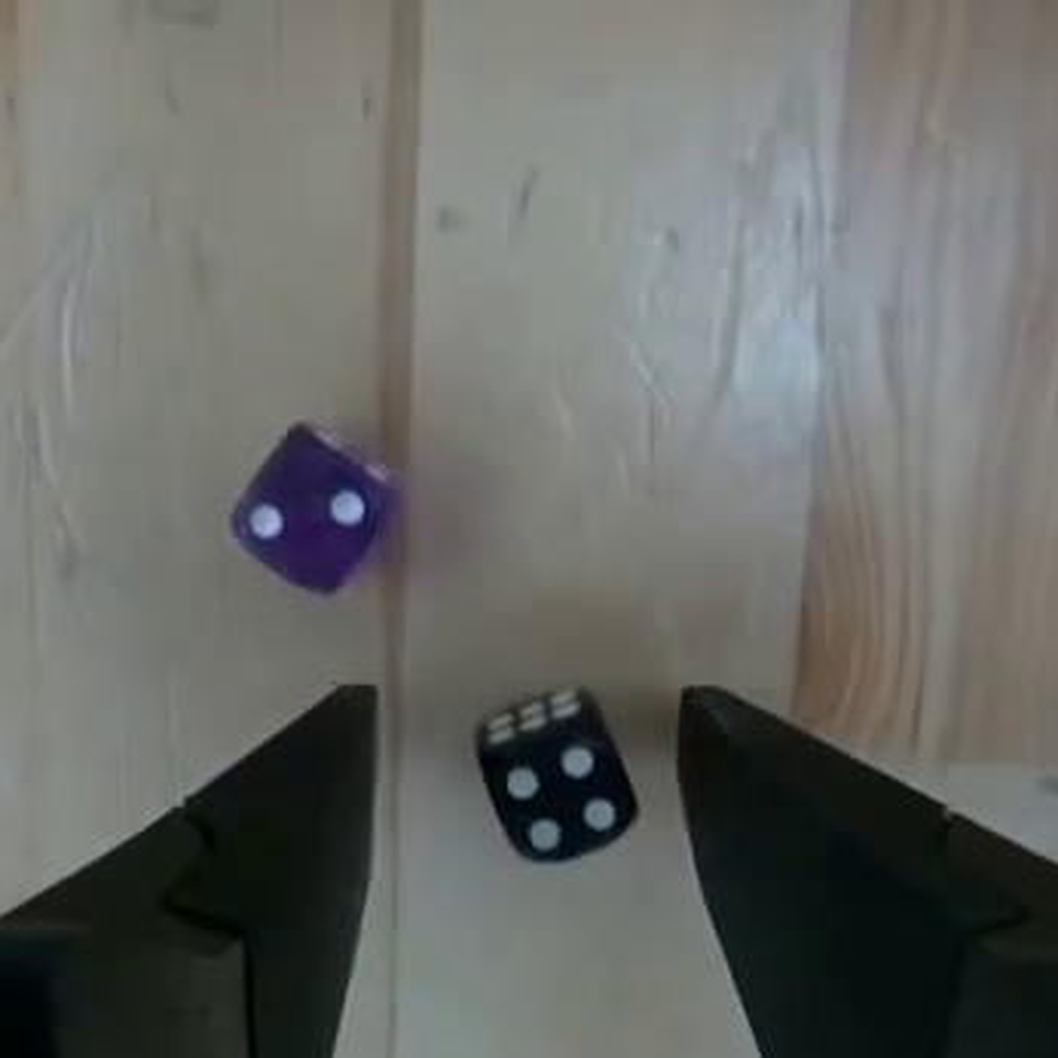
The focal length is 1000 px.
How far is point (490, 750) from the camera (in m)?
0.11
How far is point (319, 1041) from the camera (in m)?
0.08
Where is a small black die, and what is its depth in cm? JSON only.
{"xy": [554, 778], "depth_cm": 10.3}
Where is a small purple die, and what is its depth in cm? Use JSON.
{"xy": [313, 512], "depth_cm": 9.8}
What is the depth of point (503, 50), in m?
0.10
